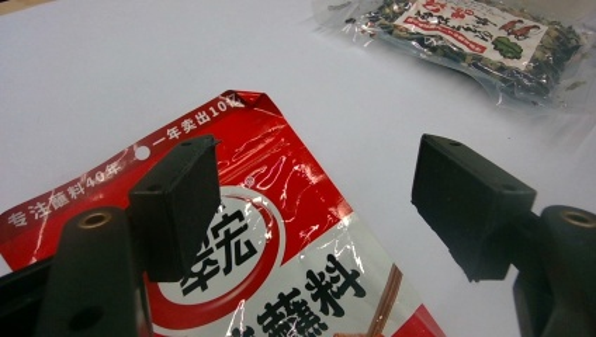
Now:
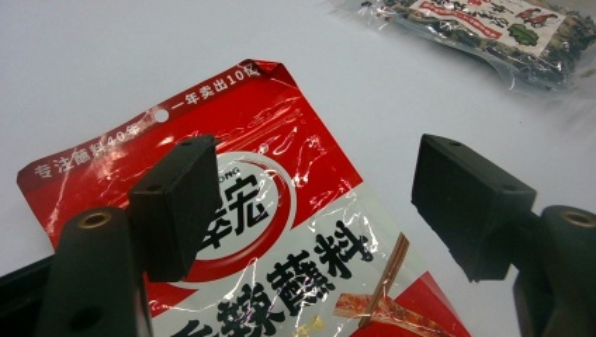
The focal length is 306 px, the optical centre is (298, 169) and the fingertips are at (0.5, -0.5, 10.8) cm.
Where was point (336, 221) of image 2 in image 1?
[327, 254]
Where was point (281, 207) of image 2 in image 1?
[270, 242]
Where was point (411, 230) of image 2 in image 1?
[403, 262]
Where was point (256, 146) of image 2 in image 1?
[242, 180]
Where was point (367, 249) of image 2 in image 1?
[359, 284]
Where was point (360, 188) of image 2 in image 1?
[350, 218]
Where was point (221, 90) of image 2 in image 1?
[203, 123]
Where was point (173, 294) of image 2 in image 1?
out of view
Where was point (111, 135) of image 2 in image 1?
[90, 176]
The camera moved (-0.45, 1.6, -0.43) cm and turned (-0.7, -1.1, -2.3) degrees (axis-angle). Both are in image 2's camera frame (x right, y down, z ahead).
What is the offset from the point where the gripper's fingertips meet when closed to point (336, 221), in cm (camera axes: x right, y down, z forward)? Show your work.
In image 1: (327, 254)
Lens distortion: small
Corrected for the turn = (327, 254) rotated by (0.7, 1.1, 2.3) degrees = (329, 251)
Parallax in y = 251 - 221 = 30 px
Pixels from centre = 251 - 169 = 82 px
Depth = (focal length * move down - pixels from centre * move ahead) / parallax = (306 * 1.6 - 82 * (-0.43)) / 30 = (489.6 - (-35.26)) / 30 = 524.86 / 30 = 17.5 cm
Right of the camera = (x - centre x) * depth / focal length = (336 - 298) * 17.5 / 306 = 2.2 cm
Down from the camera = (y - centre y) * depth / focal length = (221 - 169) * 17.5 / 306 = 3.0 cm
From the fingertips = (right, down, depth) - fingertips = (2.2, 3.0, 17.5) - (0.5, -0.5, 10.8) = (1.7, 3.5, 6.7) cm
Between the fingers? no
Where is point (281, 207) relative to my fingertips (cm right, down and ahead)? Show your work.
In image 1: (270, 242)
Lens distortion: small
Corrected for the turn = (270, 242) rotated by (0.7, 1.1, 2.3) degrees = (273, 237)
Parallax in y = 237 - 207 = 30 px
Pixels from centre = 237 - 169 = 68 px
Depth = (focal length * move down - pixels from centre * move ahead) / parallax = (306 * 1.6 - 68 * (-0.43)) / 30 = (489.6 - (-29.24)) / 30 = 518.84 / 30 = 17.3 cm
Right of the camera = (x - centre x) * depth / focal length = (281 - 298) * 17.3 / 306 = -1.0 cm
Down from the camera = (y - centre y) * depth / focal length = (207 - 169) * 17.3 / 306 = 2.1 cm
From the fingertips = (right, down, depth) - fingertips = (-1.0, 2.1, 17.3) - (0.5, -0.5, 10.8) = (-1.5, 2.6, 6.5) cm
Between the fingers? no
